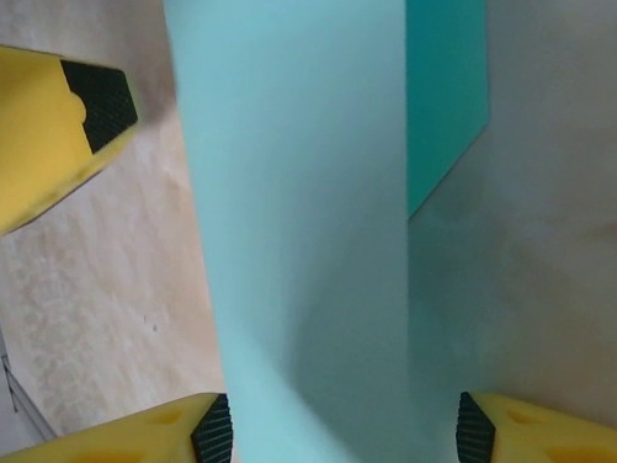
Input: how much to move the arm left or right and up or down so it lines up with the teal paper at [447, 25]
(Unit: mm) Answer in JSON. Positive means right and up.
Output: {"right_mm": 18, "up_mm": 68}
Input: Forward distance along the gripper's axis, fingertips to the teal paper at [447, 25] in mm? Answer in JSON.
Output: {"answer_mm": 22}
